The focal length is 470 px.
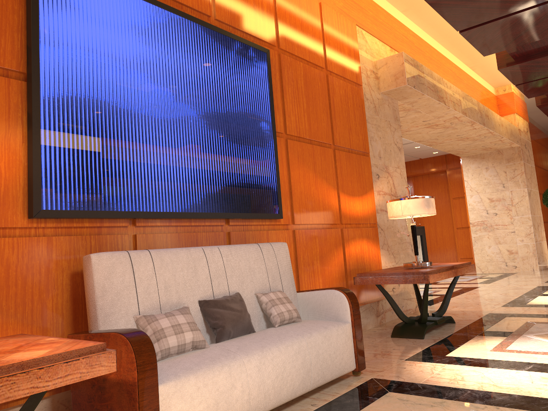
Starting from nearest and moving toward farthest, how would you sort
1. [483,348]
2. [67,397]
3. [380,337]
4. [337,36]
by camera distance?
[67,397], [483,348], [380,337], [337,36]

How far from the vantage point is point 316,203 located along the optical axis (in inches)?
173

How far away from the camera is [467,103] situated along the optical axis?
25.2 feet

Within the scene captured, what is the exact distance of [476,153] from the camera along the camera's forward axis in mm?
10962

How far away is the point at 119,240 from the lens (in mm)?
2736

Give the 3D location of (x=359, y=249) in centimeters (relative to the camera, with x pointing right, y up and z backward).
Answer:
(88, -65, -489)

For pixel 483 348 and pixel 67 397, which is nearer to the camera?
pixel 67 397

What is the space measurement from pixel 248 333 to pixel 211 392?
69 centimetres

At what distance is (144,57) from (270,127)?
1255mm

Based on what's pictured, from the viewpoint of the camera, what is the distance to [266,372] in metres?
2.44

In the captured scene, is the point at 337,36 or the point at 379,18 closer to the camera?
the point at 337,36

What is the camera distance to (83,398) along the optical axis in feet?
6.94

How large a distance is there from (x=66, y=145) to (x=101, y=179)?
0.26 m

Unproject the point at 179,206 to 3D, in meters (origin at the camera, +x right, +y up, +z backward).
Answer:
(-0.61, -0.13, -3.05)

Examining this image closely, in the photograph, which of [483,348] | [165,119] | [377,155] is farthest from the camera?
[377,155]

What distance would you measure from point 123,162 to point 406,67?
4.16 metres

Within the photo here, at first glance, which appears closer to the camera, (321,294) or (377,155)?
(321,294)

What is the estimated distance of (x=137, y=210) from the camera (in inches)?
110

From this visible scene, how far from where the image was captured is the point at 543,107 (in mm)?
9495

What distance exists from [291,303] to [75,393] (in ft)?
4.71

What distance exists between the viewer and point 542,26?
18.6ft

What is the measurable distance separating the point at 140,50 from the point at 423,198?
9.24ft

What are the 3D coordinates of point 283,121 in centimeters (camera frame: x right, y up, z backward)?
(9, 58, -421)
